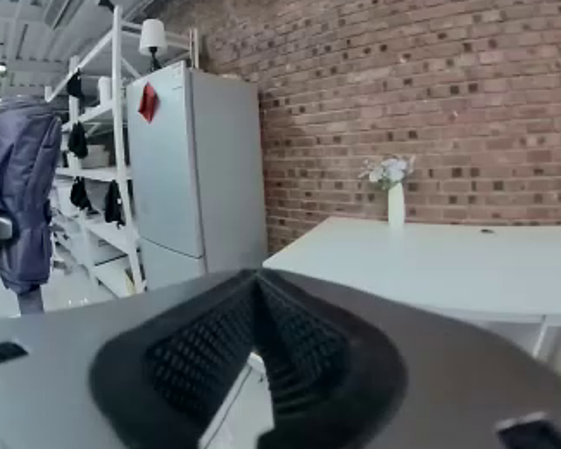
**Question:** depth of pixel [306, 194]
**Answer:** Around 4.8 feet.

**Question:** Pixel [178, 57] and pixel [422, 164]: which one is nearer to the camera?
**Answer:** Pixel [422, 164].

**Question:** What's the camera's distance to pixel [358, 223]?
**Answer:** Around 4.2 feet.

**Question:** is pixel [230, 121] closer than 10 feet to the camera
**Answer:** Yes.

